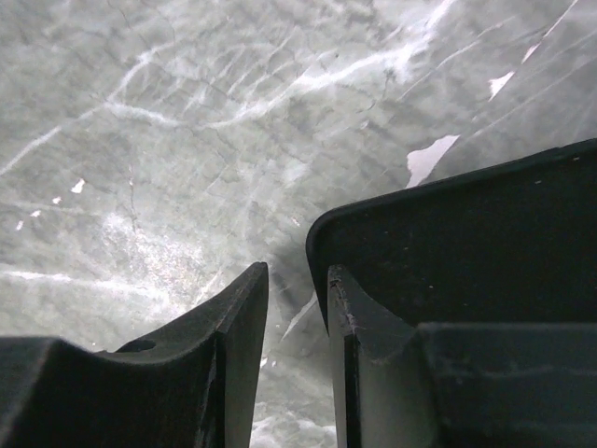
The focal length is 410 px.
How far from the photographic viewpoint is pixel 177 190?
16.0cm

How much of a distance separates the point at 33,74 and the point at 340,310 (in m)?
0.15

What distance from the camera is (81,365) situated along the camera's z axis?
0.04 meters

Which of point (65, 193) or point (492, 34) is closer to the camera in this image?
point (492, 34)

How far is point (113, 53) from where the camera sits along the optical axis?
15.5 cm

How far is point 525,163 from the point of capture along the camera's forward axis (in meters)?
0.14

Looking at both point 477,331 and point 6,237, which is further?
point 6,237

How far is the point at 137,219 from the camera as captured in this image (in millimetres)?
163

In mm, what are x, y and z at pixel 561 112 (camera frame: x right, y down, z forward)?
(95, -41, 142)

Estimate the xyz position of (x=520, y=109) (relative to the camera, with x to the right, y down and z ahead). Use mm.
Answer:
(81, -42, 144)

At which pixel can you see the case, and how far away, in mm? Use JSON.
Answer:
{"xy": [516, 233], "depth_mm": 146}

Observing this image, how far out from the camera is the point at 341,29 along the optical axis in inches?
5.76

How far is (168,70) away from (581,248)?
0.552 feet

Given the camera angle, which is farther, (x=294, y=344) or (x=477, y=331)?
(x=294, y=344)

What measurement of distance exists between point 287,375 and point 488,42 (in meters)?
0.15

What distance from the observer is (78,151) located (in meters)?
0.16

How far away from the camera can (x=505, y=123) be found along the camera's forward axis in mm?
145

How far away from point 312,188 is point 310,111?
0.03 meters
